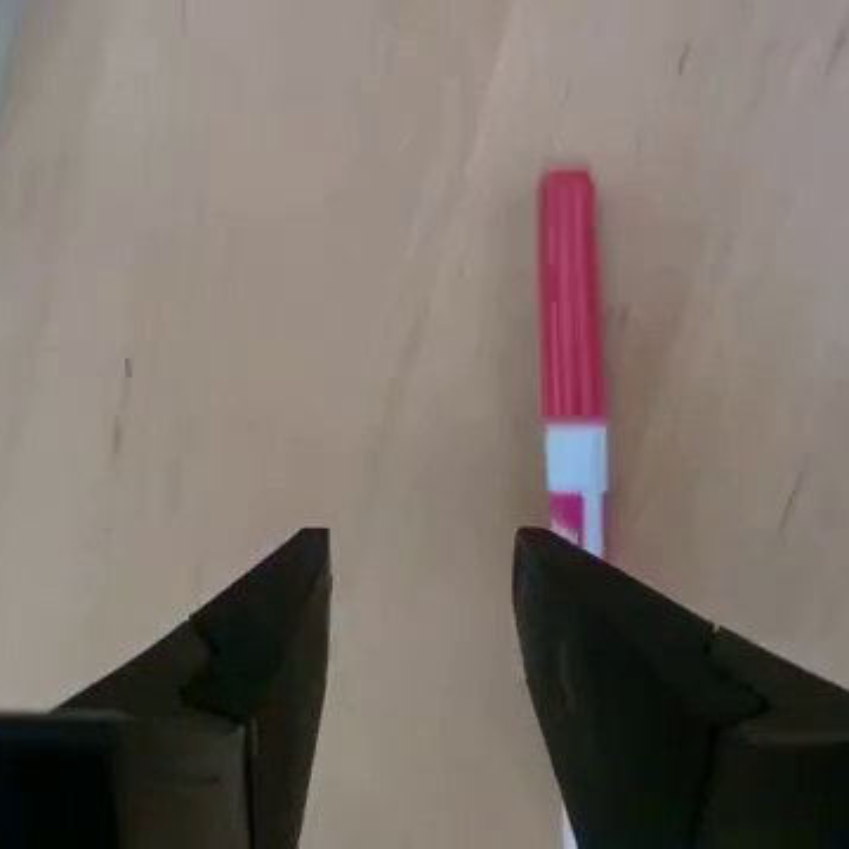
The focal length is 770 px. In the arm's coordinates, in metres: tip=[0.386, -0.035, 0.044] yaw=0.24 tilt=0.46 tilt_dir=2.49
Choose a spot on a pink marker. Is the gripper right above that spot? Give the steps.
Pink marker: at (567, 331)
Where the gripper would land: (456, 522)
Offset right in the picture ≈ 0.023 m
Offset up in the picture ≈ 0.038 m
Picture right, in the arm's axes = (cos(yaw), sin(yaw)) = (cos(0.24), sin(0.24)) = (0.971, 0.238)
Picture up, in the arm's axes = (-sin(yaw), cos(yaw)) = (-0.238, 0.971)
Move = offset right * picture right + offset up * picture up = 0.023 * (0.971, 0.238) + 0.038 * (-0.238, 0.971) = (0.013, 0.042) m
New position = tip + move = (0.386, -0.035) + (0.013, 0.042) = (0.399, 0.007) m
Length of the move = sqrt(0.013^2 + 0.042^2) = 0.044 m
Lined up (within 0.02 m)? 0.044 >= 0.02, so no
